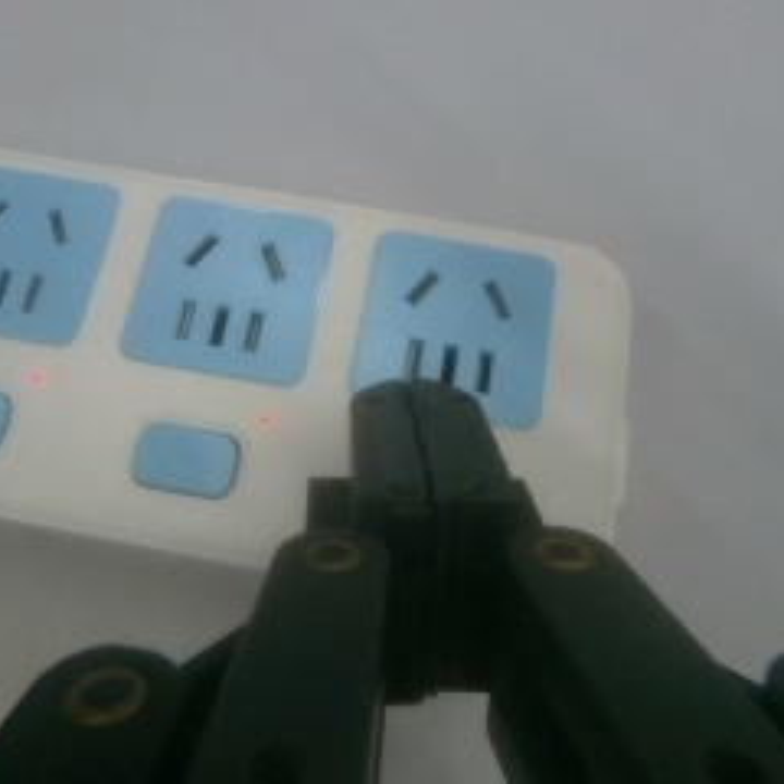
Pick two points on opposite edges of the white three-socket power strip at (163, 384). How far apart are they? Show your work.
True span ≈ 6.8 cm
Edge pixels: (137, 543), (197, 185)
Span in pixels = √((197 − 137)² + (543 − 185)²) = 363 px
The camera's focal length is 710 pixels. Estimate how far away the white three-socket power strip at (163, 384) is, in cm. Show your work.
Depth = focal length × true span ÷ span in pixels = 710 × 6.8 ÷ 363 = 13.3 cm
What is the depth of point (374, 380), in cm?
12.7
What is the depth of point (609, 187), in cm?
17.3
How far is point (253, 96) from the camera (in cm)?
18.0
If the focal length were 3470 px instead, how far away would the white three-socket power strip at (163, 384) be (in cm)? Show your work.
Depth = focal length × true span ÷ span in pixels = 3470 × 6.8 ÷ 363 = 65.0 cm
